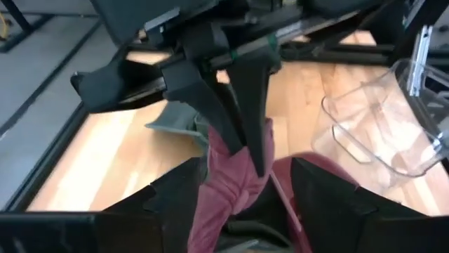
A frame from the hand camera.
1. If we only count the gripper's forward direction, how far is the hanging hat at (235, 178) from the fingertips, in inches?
Around 1.3 inches
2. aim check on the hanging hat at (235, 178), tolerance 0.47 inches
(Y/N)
N
